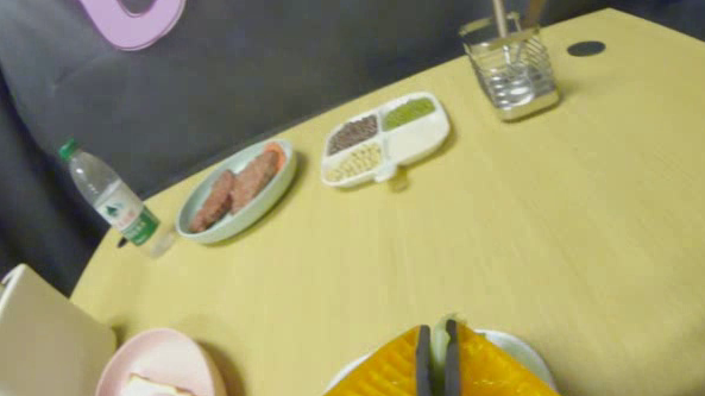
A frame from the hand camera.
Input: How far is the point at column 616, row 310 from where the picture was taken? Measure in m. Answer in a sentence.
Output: The distance between the lens and the point at column 616, row 310 is 0.176m.
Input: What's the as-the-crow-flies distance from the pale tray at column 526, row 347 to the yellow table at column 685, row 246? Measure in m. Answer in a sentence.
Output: The vector from the pale tray at column 526, row 347 to the yellow table at column 685, row 246 has a length of 0.125m.
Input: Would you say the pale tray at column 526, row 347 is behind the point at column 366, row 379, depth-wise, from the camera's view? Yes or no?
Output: Yes
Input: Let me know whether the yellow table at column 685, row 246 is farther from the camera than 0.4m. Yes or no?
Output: No
